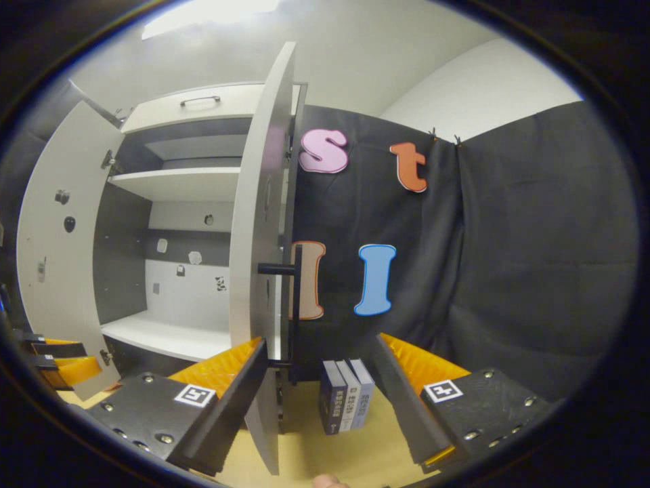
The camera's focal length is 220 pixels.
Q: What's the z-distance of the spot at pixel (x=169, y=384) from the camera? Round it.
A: The depth is 6 cm.
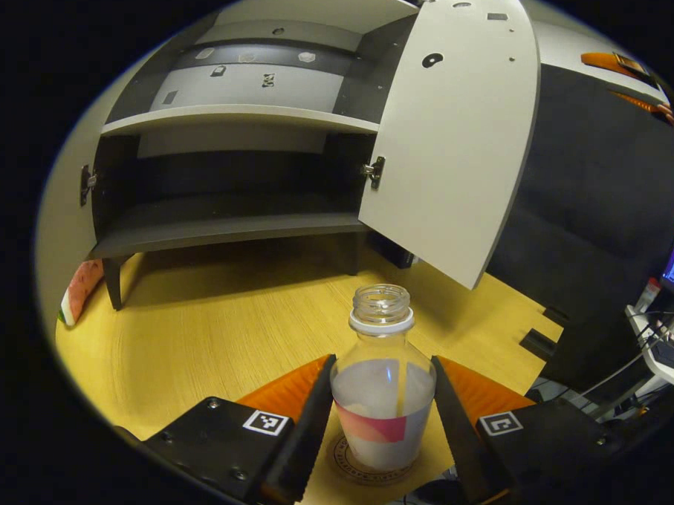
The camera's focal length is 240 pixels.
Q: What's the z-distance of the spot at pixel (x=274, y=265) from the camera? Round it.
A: The depth is 48 cm.
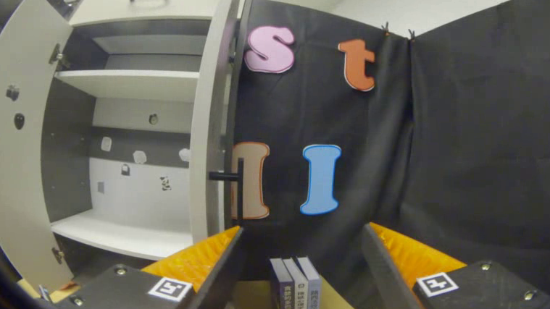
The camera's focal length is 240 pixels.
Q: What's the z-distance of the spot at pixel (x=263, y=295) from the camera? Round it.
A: The depth is 75 cm.
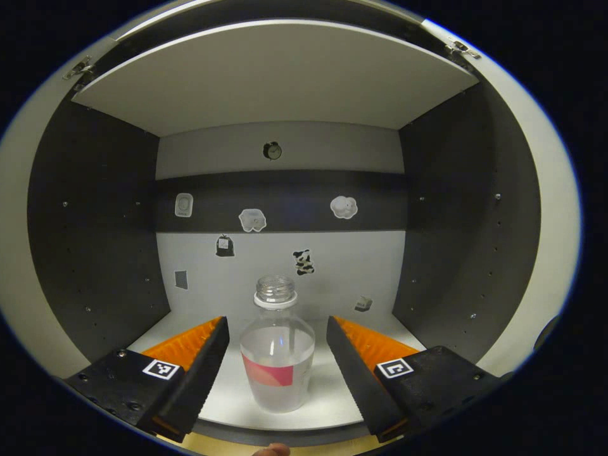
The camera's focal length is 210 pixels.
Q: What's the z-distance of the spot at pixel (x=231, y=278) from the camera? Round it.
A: The depth is 35 cm.
